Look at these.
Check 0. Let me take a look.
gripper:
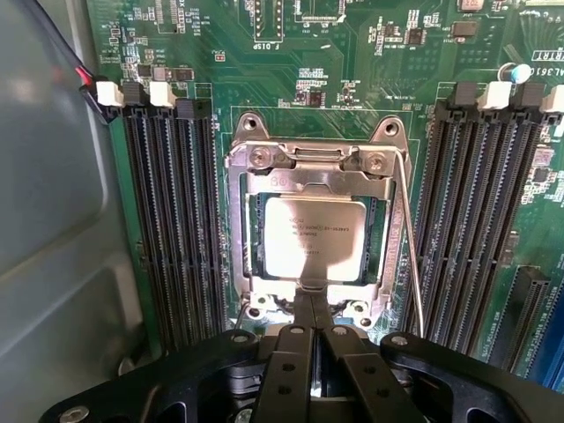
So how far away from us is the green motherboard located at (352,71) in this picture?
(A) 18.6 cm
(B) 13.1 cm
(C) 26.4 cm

B

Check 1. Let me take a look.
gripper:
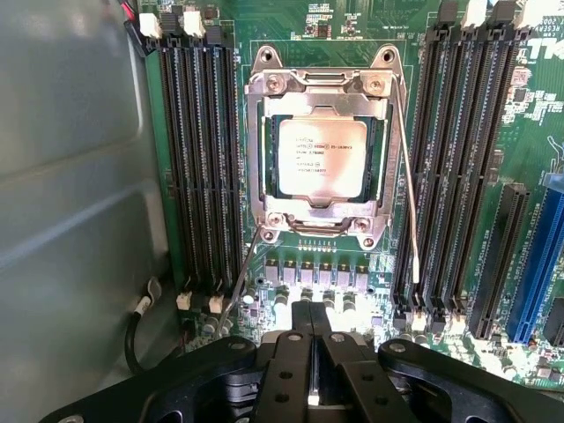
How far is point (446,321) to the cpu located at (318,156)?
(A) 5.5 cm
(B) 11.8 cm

B

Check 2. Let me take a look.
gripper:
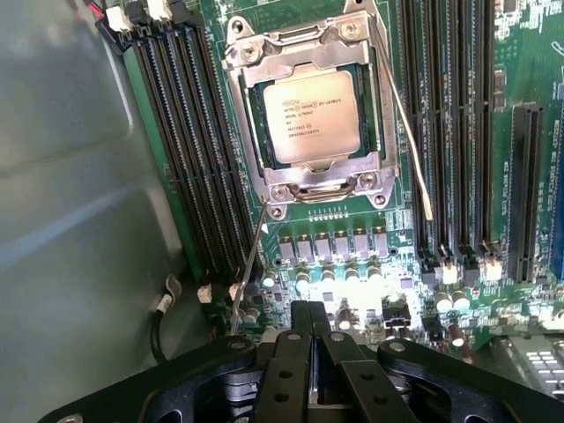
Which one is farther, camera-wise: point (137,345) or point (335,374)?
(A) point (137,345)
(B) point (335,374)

A

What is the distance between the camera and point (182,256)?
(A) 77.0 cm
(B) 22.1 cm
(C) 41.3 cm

B

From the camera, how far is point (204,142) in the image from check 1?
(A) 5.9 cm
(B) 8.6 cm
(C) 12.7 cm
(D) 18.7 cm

D

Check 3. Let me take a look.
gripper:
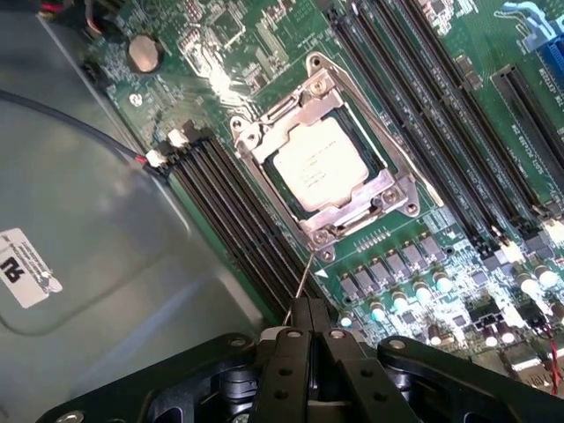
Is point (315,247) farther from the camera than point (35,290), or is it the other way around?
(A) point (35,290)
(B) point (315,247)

B

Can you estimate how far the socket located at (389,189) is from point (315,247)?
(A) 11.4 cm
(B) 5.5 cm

B

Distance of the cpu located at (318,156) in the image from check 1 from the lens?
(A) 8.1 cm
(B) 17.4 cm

B

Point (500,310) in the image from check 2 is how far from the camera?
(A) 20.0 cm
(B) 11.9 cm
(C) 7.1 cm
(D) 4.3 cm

A

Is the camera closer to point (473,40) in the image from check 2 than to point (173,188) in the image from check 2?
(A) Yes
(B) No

A

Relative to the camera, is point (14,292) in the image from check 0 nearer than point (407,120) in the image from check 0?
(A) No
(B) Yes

B

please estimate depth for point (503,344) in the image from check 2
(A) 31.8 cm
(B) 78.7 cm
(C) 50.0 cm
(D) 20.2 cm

D

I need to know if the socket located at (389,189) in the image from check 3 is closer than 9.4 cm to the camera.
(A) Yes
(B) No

B

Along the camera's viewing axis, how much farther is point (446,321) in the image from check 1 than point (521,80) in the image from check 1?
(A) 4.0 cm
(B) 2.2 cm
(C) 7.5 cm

A

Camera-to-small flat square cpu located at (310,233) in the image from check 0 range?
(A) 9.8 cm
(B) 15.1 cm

B

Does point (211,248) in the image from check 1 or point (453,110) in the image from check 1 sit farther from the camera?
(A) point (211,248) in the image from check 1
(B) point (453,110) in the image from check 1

A

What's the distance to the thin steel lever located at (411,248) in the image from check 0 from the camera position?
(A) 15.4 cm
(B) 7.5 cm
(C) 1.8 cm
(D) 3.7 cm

A

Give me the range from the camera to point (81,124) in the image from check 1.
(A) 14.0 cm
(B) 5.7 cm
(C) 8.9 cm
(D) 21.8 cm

A

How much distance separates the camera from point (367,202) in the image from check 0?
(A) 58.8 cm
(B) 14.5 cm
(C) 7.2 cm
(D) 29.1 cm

B

